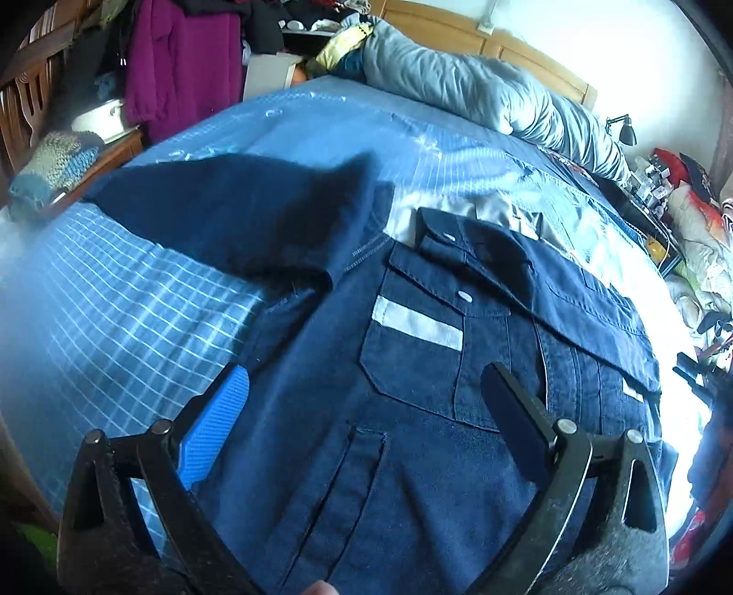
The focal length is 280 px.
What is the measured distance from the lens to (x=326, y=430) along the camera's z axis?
5.77 inches

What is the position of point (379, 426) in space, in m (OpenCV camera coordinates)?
(0.009, 0.075, 0.159)

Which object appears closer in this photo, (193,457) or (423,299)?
(193,457)

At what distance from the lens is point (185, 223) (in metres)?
0.223

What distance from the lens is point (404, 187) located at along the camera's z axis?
33.9cm

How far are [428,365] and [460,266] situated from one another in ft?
0.370

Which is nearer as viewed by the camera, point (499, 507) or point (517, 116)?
point (499, 507)

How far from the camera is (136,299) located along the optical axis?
0.167 meters

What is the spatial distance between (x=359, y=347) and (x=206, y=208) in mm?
204

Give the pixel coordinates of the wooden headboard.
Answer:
(458,27)

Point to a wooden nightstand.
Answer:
[114,146]

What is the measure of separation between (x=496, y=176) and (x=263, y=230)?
454mm

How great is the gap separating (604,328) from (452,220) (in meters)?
0.244

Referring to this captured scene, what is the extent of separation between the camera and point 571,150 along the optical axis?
2.493ft

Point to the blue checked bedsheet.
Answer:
(114, 298)

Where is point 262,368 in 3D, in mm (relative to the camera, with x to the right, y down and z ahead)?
(-61, 40, 160)

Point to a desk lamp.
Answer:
[626,130]

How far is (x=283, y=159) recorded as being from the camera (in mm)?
318

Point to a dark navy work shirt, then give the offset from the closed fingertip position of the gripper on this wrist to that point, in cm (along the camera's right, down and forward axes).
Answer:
[403,375], offset (2.7, 1.5, 5.4)

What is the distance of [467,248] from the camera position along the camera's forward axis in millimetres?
273

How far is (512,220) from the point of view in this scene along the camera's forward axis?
0.349m

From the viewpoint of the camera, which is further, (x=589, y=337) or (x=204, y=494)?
(x=589, y=337)

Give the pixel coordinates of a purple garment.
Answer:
[183, 60]
